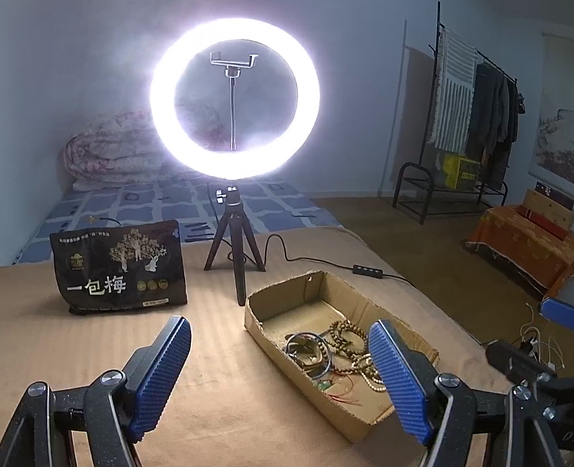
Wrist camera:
**Is the black printed bag at [119, 270] farther from the camera than the spot at pixel [97, 213], or is it the other way around? Answer in a sentence.**
Comparing the spot at pixel [97, 213] and the black printed bag at [119, 270], the more distant object is the spot at pixel [97, 213].

**Determine whether the clothes rack at [474, 109] or the spot at pixel [344, 454] is closer to the camera. Answer in a sentence.**
Between the clothes rack at [474, 109] and the spot at pixel [344, 454], the one closer to the camera is the spot at pixel [344, 454].

**I'd like the distance from the camera to the spot at pixel [373, 311]. Answer in a sentence.**
The distance from the camera to the spot at pixel [373, 311] is 429 mm.

**depth check: the tripod at [236, 241] vs the spot at pixel [429, 146], which is farther
Answer in a sentence.**
Between the tripod at [236, 241] and the spot at pixel [429, 146], the object deeper in the scene is the spot at pixel [429, 146].

**what depth is the spot at pixel [474, 58] at
Answer in a sentence.**
Relative to the camera, the spot at pixel [474, 58] sits at a depth of 1567 mm.

**Can you tell me which is farther away, the spot at pixel [442, 92] or the spot at pixel [383, 128]? Answer in a sentence.**
Between the spot at pixel [383, 128] and the spot at pixel [442, 92], the one that lies farther from the camera is the spot at pixel [383, 128].

**How far is the black printed bag at [119, 270] away from the spot at pixel [442, 92]? Answer in a sentence.**
The segment joining the black printed bag at [119, 270] and the spot at pixel [442, 92] has a length of 2114 mm.

